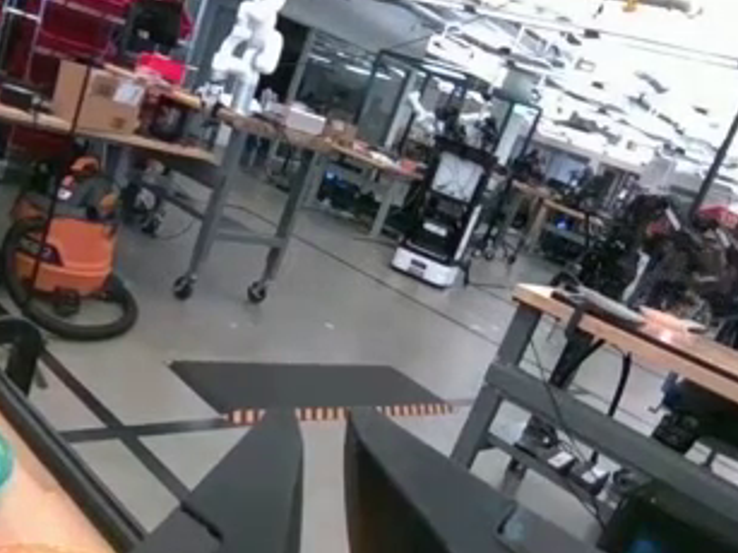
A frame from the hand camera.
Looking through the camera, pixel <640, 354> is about 257 cm away.
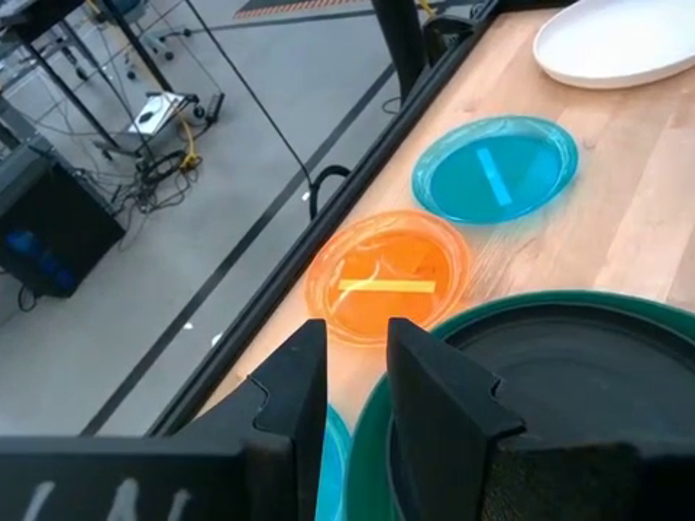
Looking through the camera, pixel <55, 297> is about 229 cm away.
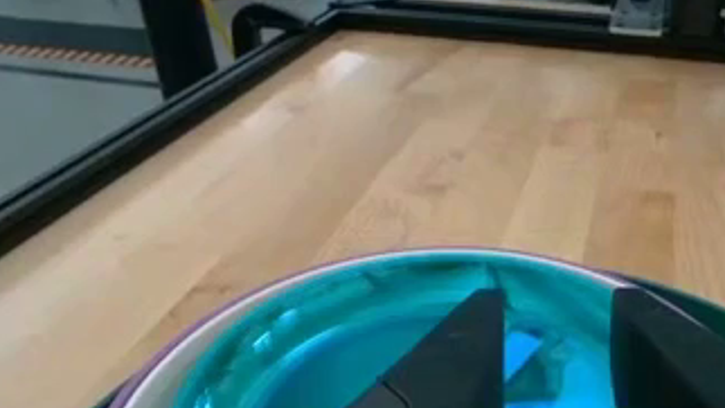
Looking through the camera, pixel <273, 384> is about 25 cm away.
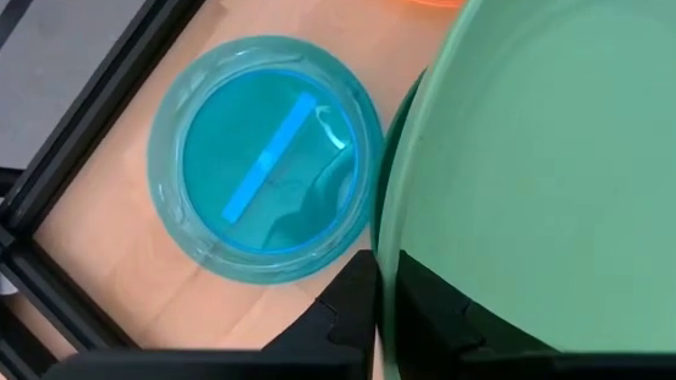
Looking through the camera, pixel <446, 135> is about 11 cm away.
